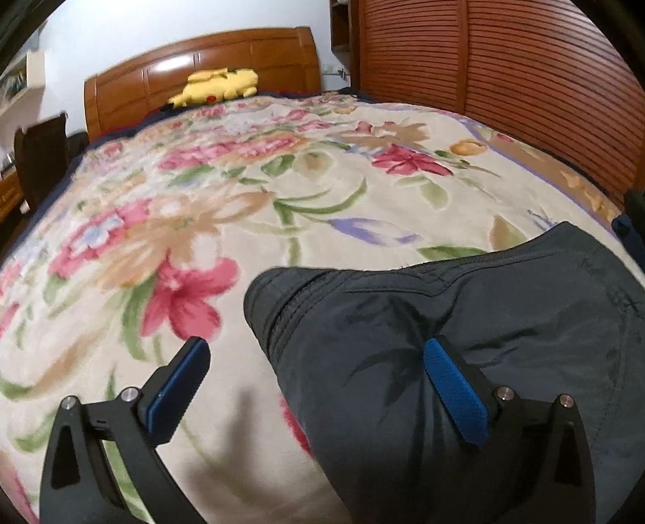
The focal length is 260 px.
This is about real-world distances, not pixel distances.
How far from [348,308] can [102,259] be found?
0.306m

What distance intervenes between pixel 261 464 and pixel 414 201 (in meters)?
0.300

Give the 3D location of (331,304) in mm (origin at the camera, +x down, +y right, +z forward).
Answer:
(21, 5, 127)

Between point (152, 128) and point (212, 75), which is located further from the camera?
point (212, 75)

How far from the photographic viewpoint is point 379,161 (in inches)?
15.35

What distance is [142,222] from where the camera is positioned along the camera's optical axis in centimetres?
29.0

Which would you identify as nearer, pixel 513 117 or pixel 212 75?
pixel 513 117

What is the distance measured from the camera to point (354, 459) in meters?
0.075

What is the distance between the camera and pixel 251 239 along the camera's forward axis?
247 mm

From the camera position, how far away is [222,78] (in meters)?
0.973

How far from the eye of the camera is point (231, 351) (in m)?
0.156

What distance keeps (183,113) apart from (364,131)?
913mm

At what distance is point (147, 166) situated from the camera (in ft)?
1.677

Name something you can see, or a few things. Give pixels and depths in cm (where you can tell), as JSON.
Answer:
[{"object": "wooden headboard", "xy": [202, 66], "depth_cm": 99.7}, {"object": "jacket", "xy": [465, 343]}]

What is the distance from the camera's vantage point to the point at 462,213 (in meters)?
0.271

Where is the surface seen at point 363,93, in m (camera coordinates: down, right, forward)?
(-0.864, 0.215, 1.102)

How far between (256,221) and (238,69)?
1381mm
